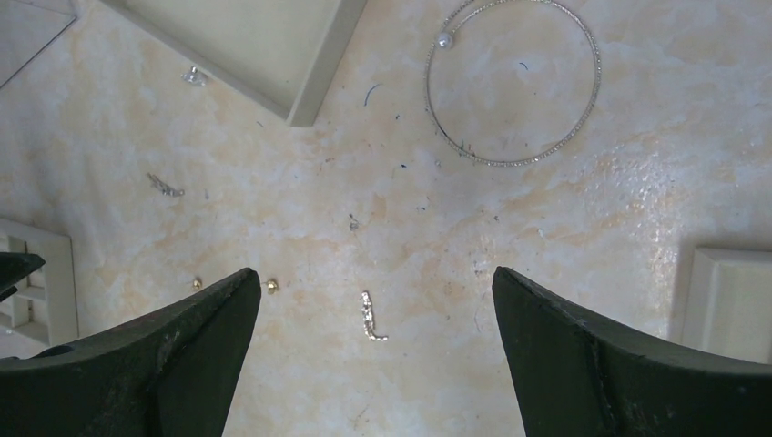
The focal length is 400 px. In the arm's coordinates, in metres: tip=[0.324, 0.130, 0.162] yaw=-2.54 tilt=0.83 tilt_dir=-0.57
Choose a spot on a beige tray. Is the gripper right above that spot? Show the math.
Beige tray: at (266, 45)
Where the gripper would land: (458, 228)
Offset right in the image ≈ -0.158 m
Offset up in the image ≈ 0.140 m
Image right, in the arm's axes = (cos(yaw), sin(yaw)) = (cos(-2.54), sin(-2.54)) = (-0.824, -0.566)
Image up, in the arm's axes = (-sin(yaw), cos(yaw)) = (0.566, -0.824)
Move = offset right * image right + offset up * image up = -0.158 * (-0.824, -0.566) + 0.140 * (0.566, -0.824) = (0.209, -0.026) m
Target = tip + move = (0.324, 0.130) + (0.209, -0.026) = (0.533, 0.104) m
Length of the move = sqrt(0.209^2 + (-0.026)^2) = 0.211 m
Lined up (within 0.02 m)? 0.211 >= 0.02, so no
